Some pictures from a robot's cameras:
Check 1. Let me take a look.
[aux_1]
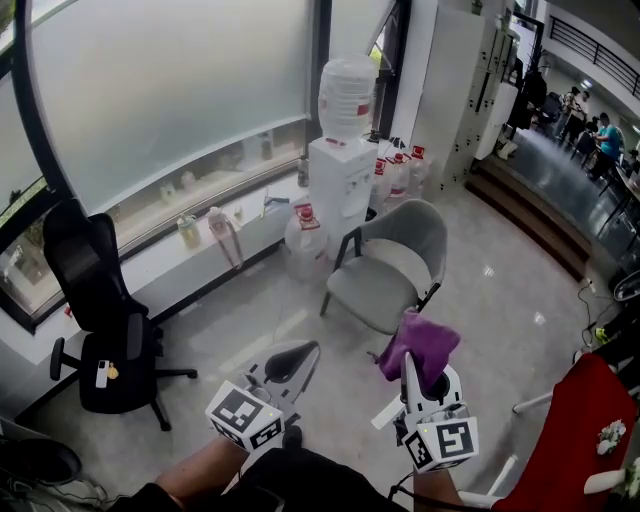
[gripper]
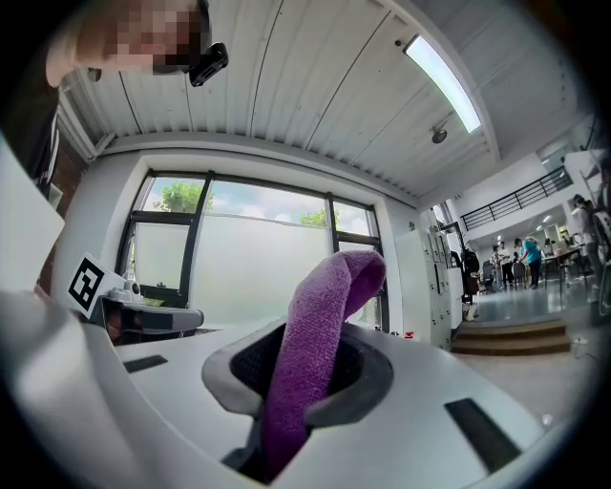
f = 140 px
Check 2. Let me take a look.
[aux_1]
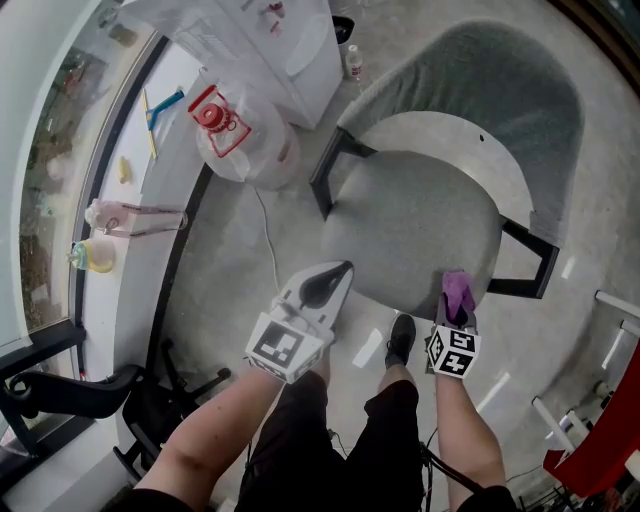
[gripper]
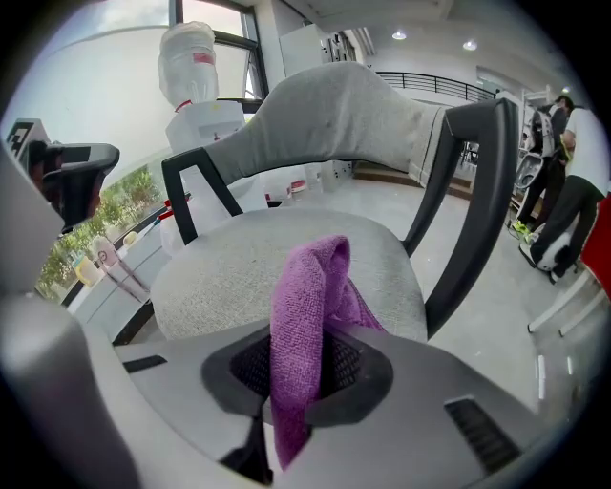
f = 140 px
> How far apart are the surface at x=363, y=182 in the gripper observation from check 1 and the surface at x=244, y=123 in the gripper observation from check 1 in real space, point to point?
1.79 m.
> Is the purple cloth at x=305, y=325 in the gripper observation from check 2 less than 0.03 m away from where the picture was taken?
No.
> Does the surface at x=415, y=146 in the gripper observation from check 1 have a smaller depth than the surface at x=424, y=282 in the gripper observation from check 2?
No.
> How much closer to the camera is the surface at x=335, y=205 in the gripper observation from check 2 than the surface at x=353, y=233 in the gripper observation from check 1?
0.74 m.
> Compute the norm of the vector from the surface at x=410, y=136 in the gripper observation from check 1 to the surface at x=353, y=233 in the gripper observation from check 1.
1.55 m.
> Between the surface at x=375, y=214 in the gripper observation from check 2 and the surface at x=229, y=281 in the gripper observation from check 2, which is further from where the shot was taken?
The surface at x=375, y=214 in the gripper observation from check 2.
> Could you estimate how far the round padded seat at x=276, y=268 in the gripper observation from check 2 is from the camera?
0.18 m.
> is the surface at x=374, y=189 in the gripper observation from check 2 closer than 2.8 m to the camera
Yes.
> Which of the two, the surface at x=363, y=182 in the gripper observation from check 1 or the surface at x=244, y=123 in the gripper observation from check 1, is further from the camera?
The surface at x=363, y=182 in the gripper observation from check 1.
